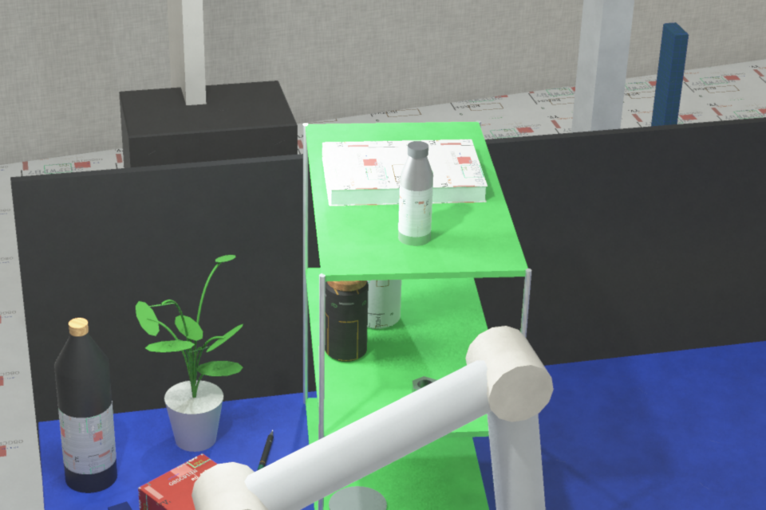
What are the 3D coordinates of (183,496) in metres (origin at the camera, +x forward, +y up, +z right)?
(2.503, -0.387, -0.320)

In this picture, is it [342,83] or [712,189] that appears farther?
[342,83]

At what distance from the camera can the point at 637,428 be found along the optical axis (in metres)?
2.825

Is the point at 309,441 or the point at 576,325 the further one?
the point at 576,325

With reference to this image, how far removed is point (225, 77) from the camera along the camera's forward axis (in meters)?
5.558

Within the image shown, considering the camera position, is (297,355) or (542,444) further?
(297,355)

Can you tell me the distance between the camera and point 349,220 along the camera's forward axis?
7.559 ft

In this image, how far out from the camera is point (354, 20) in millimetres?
5635

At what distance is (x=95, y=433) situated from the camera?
257.0 cm

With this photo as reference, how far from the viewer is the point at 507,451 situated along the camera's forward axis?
2.131 metres

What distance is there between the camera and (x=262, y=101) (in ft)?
12.520

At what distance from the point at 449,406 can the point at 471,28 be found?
393.4cm

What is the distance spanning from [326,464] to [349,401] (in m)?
0.386

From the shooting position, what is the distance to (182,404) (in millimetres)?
2698

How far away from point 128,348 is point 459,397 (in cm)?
123.4

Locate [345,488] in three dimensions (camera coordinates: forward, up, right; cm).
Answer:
(263.2, -39.3, -6.4)

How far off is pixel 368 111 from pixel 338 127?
3272 millimetres
